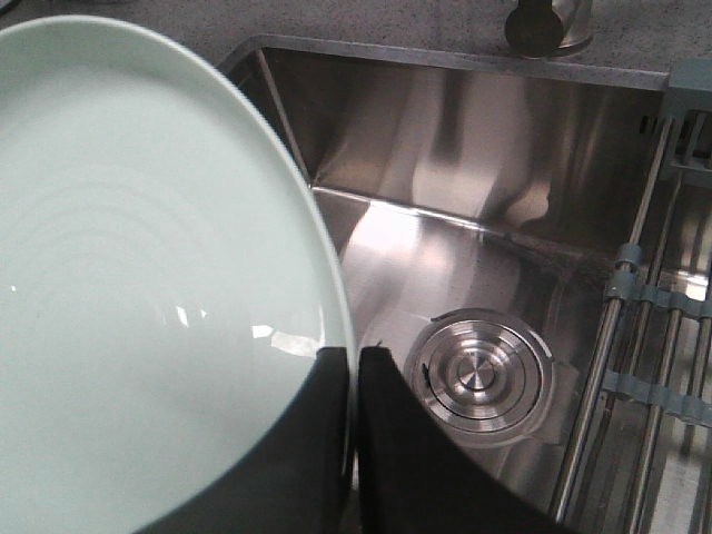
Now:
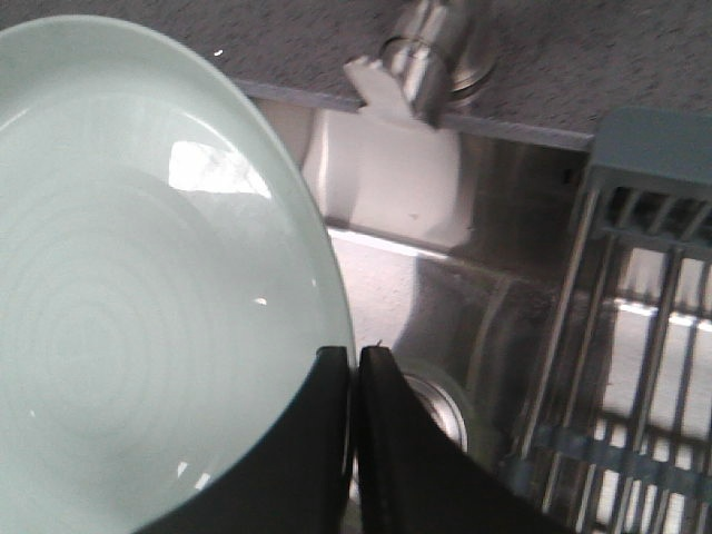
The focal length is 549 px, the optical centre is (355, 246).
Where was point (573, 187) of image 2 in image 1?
[647, 134]
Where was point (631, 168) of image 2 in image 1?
[698, 88]
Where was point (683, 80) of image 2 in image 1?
out of view
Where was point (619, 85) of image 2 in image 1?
[684, 49]
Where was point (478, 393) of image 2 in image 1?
[554, 339]
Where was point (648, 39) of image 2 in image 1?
[702, 26]
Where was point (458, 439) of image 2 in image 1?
[536, 374]
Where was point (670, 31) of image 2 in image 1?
out of view
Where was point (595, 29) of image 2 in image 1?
[664, 22]
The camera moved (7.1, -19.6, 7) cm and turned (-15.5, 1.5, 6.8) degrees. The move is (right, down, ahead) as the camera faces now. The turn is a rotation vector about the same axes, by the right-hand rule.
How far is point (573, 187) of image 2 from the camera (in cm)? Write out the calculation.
Same point in image 1: (647, 134)
Lens distortion: small
With the camera's turn undone = (647, 134) rotated by (15.5, -1.5, -6.8) degrees = (633, -69)
Disparity in y = -69 − 187 = -256 px
Pixels from centre = -69 − 246 = -315 px
Depth = (focal length × move down − pixels from centre × move ahead) / disparity = (549 × (-19.6) − (-315) × 7) / (-256) = (-10760.4 − (-2205)) / (-256) = -8555.4 / (-256) = 33.4 cm
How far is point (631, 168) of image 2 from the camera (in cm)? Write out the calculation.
Same point in image 1: (698, 88)
Lens distortion: small
With the camera's turn undone = (698, 88) rotated by (15.5, -1.5, -6.8) degrees = (691, -133)
Disparity in y = -133 − 168 = -301 px
Pixels from centre = -133 − 246 = -379 px
Depth = (focal length × move down − pixels from centre × move ahead) / disparity = (549 × (-19.6) − (-379) × 7) / (-301) = (-10760.4 − (-2653)) / (-301) = -8107.4 / (-301) = 26.9 cm
